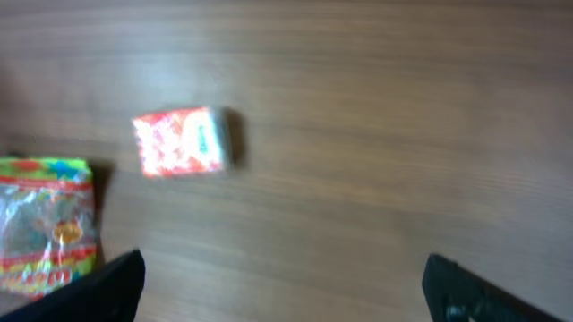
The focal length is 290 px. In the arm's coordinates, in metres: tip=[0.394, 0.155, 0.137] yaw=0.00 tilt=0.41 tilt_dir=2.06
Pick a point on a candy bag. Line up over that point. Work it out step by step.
Candy bag: pixel (48, 233)
Spot straight below the gripper: (320, 189)
Gap right in the picture ~ -0.252 m
Gap up in the picture ~ -0.050 m
Picture right, in the arm's axes = (cos(yaw), sin(yaw)) = (cos(0.00), sin(0.00)) = (1.000, 0.000)
Picture up, in the arm's axes = (-sin(yaw), cos(yaw)) = (0.000, 1.000)
Move = gap right * picture right + gap up * picture up = -0.252 * (1.000, 0.000) + (-0.050) * (0.000, 1.000) = (-0.252, -0.050) m
Goal = tip + move = (0.394, 0.155) + (-0.252, -0.050) = (0.142, 0.105) m
Distance to move = sqrt((-0.252)**2 + (-0.050)**2) = 0.257 m
Lined up already (within 0.02 m)? 0.257 >= 0.02, so no
